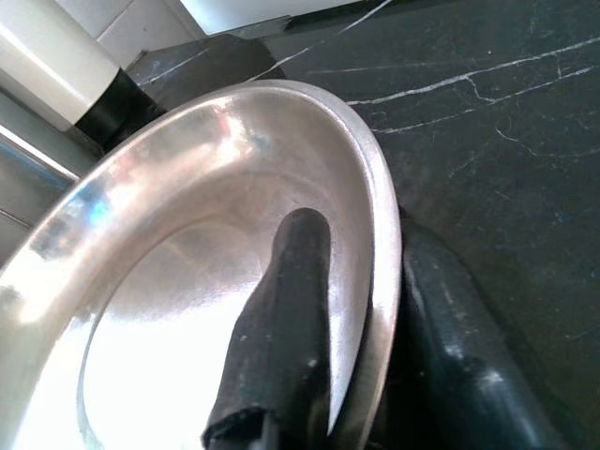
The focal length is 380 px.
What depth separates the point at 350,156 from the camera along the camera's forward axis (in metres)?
0.12

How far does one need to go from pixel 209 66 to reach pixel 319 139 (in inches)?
8.61

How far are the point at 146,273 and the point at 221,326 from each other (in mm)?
68

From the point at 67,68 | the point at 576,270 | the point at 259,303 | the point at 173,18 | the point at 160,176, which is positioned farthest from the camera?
the point at 173,18

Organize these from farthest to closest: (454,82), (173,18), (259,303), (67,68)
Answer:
(173,18)
(67,68)
(454,82)
(259,303)

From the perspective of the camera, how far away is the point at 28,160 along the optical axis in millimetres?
221

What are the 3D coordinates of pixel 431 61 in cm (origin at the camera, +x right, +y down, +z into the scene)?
(5.6, -6.7, 16.3)

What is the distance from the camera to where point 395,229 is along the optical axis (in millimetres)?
80

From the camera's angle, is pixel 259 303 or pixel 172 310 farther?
pixel 172 310

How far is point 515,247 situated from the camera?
100 mm

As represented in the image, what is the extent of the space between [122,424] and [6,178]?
0.16m

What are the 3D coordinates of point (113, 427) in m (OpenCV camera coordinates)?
(-0.068, 0.075, 0.134)

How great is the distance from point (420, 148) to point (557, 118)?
41mm

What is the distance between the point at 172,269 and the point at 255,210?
4.9 cm

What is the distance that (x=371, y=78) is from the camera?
174 millimetres

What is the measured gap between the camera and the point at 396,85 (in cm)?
16.3

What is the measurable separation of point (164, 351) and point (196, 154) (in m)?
0.09

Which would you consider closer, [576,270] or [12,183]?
[576,270]

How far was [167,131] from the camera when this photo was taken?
17.9 centimetres

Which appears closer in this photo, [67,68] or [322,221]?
[322,221]

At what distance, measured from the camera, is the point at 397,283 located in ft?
0.23

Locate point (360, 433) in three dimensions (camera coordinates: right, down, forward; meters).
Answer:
(0.009, 0.035, 0.060)

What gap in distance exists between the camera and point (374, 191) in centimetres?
9.3
